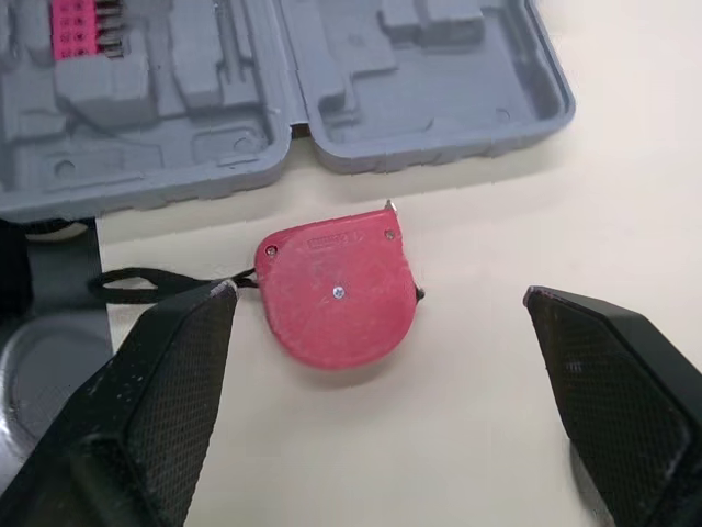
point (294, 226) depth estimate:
17.3 centimeters
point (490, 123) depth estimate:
19.3 centimeters
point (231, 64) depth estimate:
17.8 centimeters
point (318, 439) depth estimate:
15.1 centimeters
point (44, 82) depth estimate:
16.9 centimeters
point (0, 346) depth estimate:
18.0 centimeters
